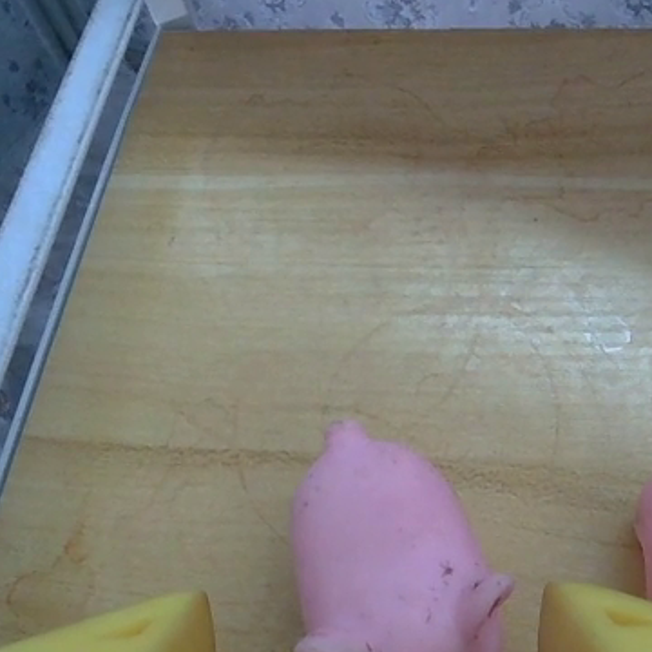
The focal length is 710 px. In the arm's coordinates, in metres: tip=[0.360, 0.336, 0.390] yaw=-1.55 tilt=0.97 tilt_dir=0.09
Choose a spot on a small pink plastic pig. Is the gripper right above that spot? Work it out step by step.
Small pink plastic pig: pixel (399, 591)
Where the gripper would land: (381, 628)
Offset right in the picture ≈ 0.003 m
Offset up in the picture ≈ 0.005 m
Picture right, in the arm's axes = (cos(yaw), sin(yaw)) = (cos(-1.55), sin(-1.55)) = (0.021, -1.000)
Picture up, in the arm's axes = (-sin(yaw), cos(yaw)) = (1.000, 0.021)
Move = offset right * picture right + offset up * picture up = 0.003 * (0.021, -1.000) + 0.005 * (1.000, 0.021) = (0.005, -0.003) m
Target = tip + move = (0.360, 0.336) + (0.005, -0.003) = (0.365, 0.333) m
Distance to move = sqrt(0.005^2 + (-0.003)^2) = 0.006 m
Lined up (within 0.02 m)? 0.006 < 0.02, so yes
